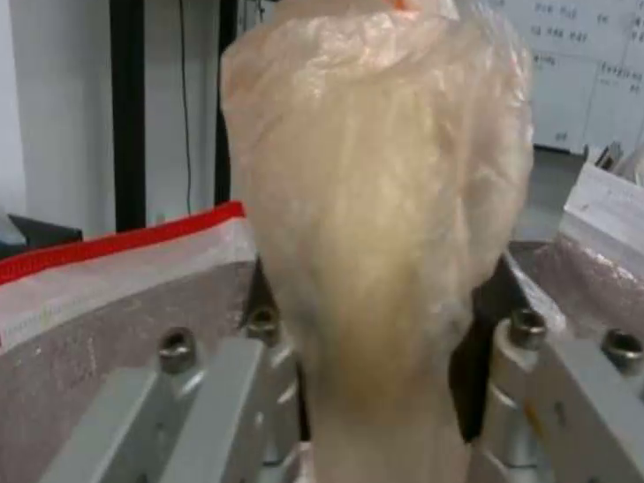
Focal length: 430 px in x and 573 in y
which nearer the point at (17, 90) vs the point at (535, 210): The point at (17, 90).
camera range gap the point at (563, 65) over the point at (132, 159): 1.56 metres.
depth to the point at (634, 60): 2.31 metres.
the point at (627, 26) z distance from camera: 2.26 metres.
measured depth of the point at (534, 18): 2.29 metres.
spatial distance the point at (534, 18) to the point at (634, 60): 0.61 metres.
